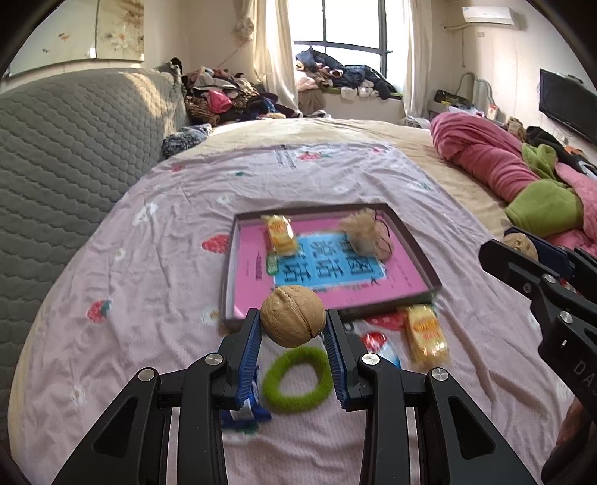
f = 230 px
### What distance separates the spot at pixel column 359, row 165 from the spot at pixel column 177, row 349?
(a) 251.6cm
(b) 64.9cm
(c) 495.2cm
(d) 127.8cm
(b)

### What distance separates the spot at pixel column 227, row 329 from the spot at pixel column 360, row 207?
(a) 33.1cm
(b) 228.0cm
(c) 119.8cm
(d) 63.0cm
(a)

### What distance separates the spot at pixel column 299, row 102 from the spot at pixel column 133, row 271?
(a) 248.9cm
(b) 450.7cm
(a)

### Distance of the spot at pixel column 360, row 207 from the lens?
(a) 43.9cm
(b) 68.4cm
(a)

### Would you say the spot at pixel column 177, row 349 is behind the spot at pixel column 299, row 102, depth-wise, from the camera's view?
(a) No
(b) Yes
(a)

### The spot at pixel column 181, row 325 and the spot at pixel column 133, row 271: which one is nearer to the camera?
(a) the spot at pixel column 133, row 271
(b) the spot at pixel column 181, row 325
(b)

### Nearer to camera: the spot at pixel column 359, row 165, or the spot at pixel column 227, row 329?
(a) the spot at pixel column 359, row 165
(b) the spot at pixel column 227, row 329
(b)

